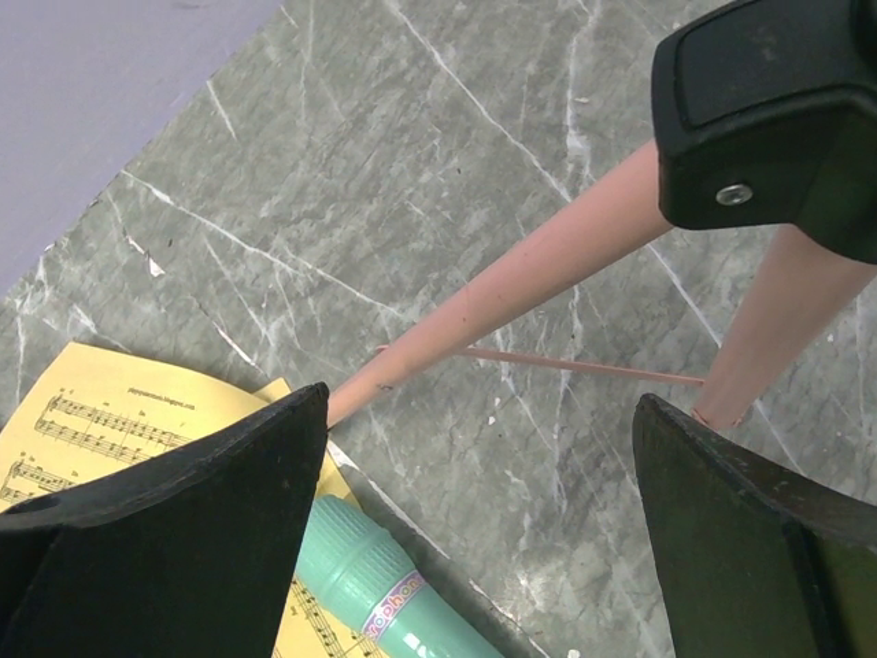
Q: Always grabbing the leftmost remaining item in view, which of the yellow sheet music near (102,411) or the green tube near (376,590) gets picked second?
(A) the green tube
(B) the yellow sheet music
A: A
Q: If a divider is placed between the yellow sheet music near (102,411) and the green tube near (376,590), on which side of it in the image does the green tube near (376,590) end up, left or right?
(A) left
(B) right
A: B
